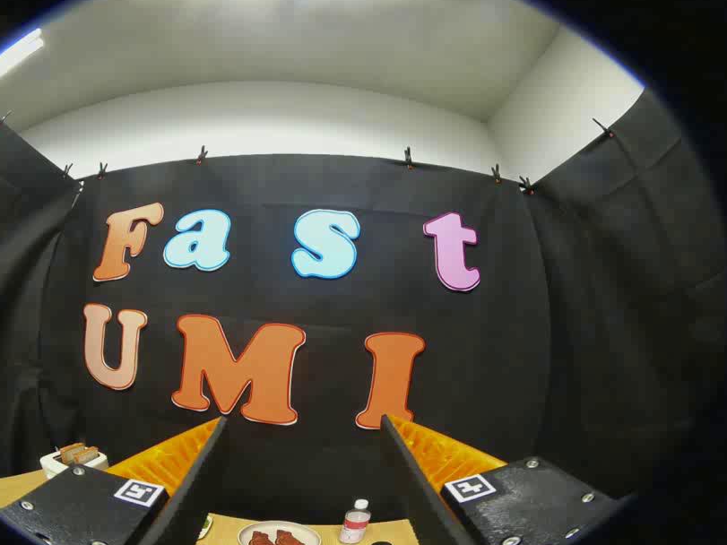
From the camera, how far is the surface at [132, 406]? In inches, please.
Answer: 21.6 inches.
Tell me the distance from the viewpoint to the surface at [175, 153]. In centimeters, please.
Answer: Depth: 125.1 centimeters.
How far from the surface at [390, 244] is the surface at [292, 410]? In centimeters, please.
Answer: It comes to 57.2 centimeters.
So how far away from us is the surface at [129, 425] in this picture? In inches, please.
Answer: It's roughly 20.6 inches from the lens.
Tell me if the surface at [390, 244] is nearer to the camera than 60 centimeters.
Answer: nope
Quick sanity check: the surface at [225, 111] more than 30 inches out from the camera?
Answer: yep
